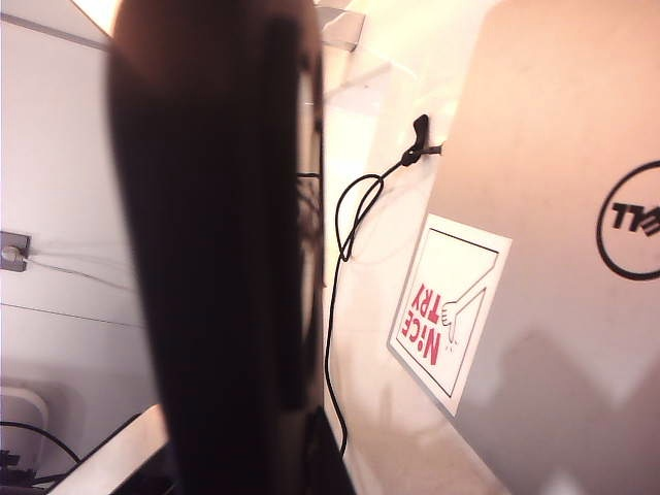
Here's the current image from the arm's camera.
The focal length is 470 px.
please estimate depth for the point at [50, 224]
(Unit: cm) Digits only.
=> 106.8
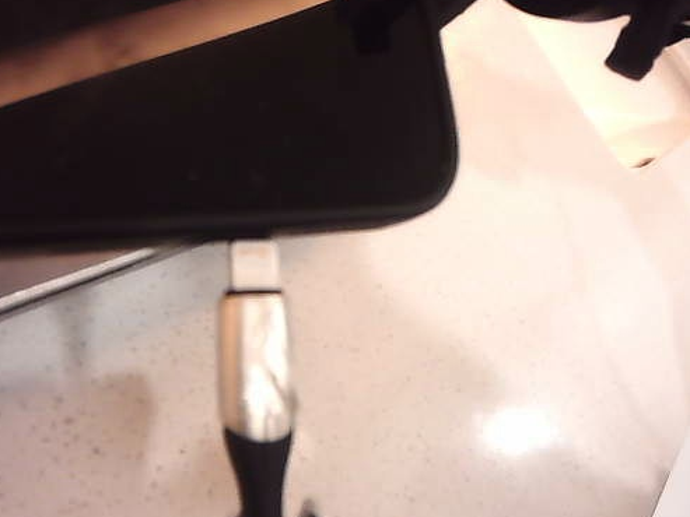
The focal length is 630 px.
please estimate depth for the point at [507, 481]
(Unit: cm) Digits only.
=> 24.8
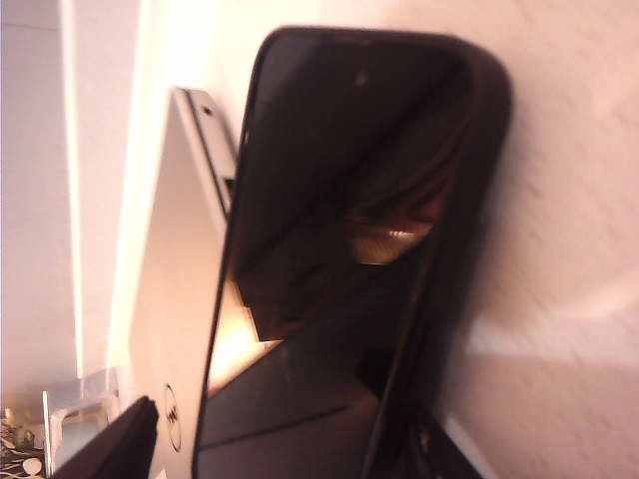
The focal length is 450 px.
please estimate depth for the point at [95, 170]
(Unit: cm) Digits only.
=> 46.9
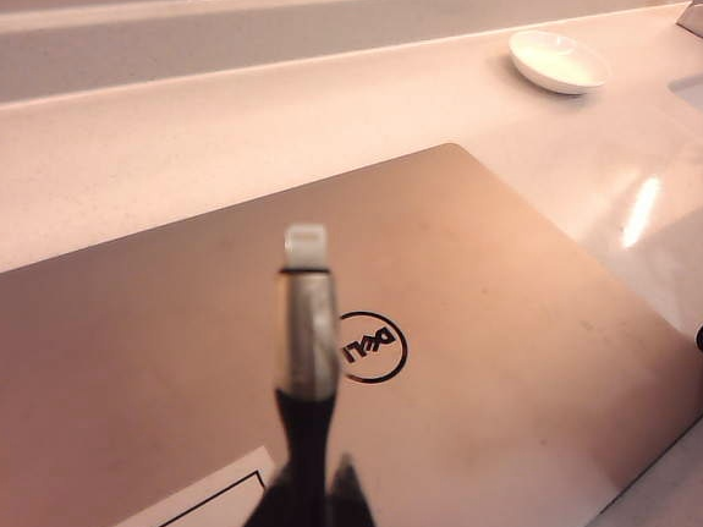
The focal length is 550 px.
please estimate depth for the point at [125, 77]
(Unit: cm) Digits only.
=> 40.3
